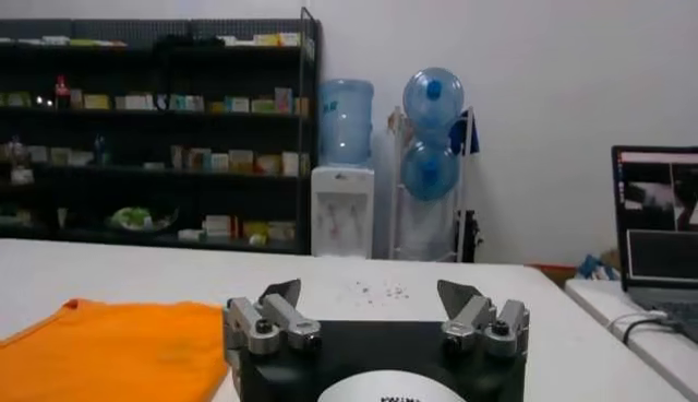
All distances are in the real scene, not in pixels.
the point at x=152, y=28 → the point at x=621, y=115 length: 2.64 metres
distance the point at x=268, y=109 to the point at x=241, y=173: 0.37 metres
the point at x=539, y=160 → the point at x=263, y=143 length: 1.56 metres
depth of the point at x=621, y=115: 1.88 metres
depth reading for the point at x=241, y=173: 1.88 metres
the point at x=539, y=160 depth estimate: 1.96 metres
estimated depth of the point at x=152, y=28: 2.03 metres
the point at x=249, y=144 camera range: 2.10 metres
